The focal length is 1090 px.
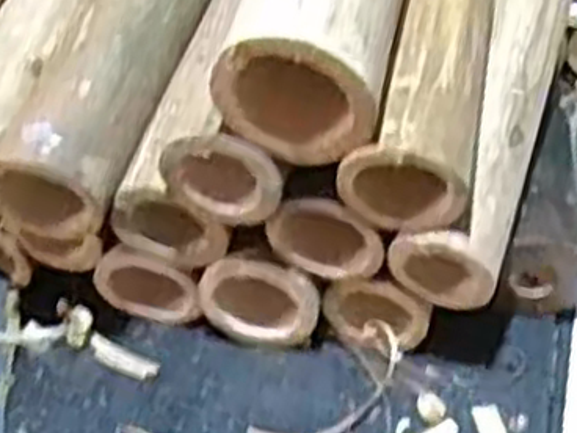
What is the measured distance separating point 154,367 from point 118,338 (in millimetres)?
24

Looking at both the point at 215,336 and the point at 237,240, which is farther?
the point at 215,336

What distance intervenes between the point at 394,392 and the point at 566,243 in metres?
0.096

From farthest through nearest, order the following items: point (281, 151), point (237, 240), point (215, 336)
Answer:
point (215, 336)
point (237, 240)
point (281, 151)

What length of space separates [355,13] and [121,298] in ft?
0.633

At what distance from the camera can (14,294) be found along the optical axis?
0.520 meters

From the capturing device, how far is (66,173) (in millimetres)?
428

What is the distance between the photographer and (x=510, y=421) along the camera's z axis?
445 millimetres

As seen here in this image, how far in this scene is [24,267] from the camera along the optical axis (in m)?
0.513

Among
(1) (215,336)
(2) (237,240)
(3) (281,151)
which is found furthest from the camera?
(1) (215,336)

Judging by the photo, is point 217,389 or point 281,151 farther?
point 217,389

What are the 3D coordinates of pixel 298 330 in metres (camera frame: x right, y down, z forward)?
(0.005, 0.049, 0.474)

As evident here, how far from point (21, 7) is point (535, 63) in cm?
23.8

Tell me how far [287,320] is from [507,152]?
11.9 centimetres

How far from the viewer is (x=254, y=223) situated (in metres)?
0.430

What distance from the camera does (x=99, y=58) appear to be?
459 mm

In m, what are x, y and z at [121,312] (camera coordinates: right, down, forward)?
(-0.077, 0.044, 0.509)

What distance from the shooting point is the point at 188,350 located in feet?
1.629

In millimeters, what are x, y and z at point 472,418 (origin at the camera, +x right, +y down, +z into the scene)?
(77, 84, 450)

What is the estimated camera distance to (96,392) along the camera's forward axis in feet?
1.595

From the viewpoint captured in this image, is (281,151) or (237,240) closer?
(281,151)

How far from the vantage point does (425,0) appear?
1.414ft

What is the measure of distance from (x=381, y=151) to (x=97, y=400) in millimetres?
183
